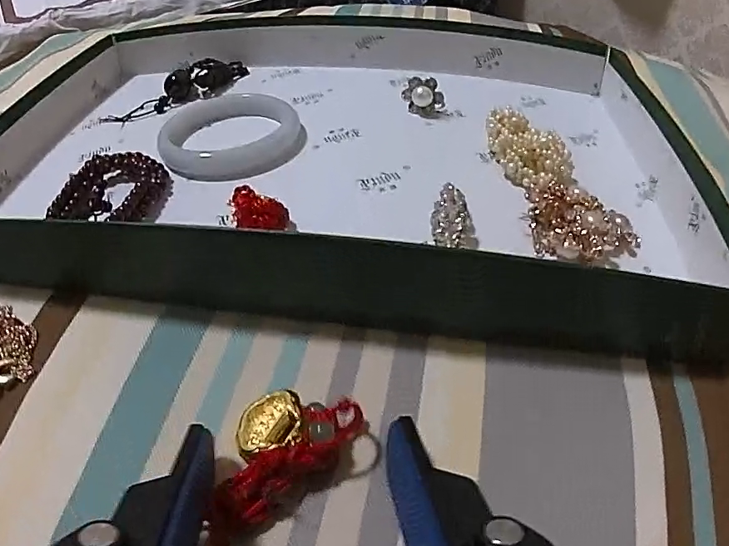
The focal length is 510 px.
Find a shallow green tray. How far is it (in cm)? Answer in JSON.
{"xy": [338, 292], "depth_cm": 14.4}
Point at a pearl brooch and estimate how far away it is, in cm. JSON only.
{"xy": [423, 93], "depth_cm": 23.3}
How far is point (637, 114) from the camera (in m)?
0.204
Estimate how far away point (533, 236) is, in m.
0.172
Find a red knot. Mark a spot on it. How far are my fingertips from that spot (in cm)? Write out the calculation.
Where the fingertips would meet: pixel (302, 453), depth ≈ 12.9 cm
Red knot: pixel (260, 209), depth ≈ 17.6 cm
Ahead = object depth − fingertip depth = 17.6 − 12.9 = 4.7 cm
Right of the fingertips ≈ -1.4 cm
Down from the fingertips ≈ -7.2 cm
Straight-line distance = √(ahead² + right² + down²) = √(4.7² + (-1.4)² + (-7.2)²) = 8.7 cm
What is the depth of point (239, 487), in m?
0.115
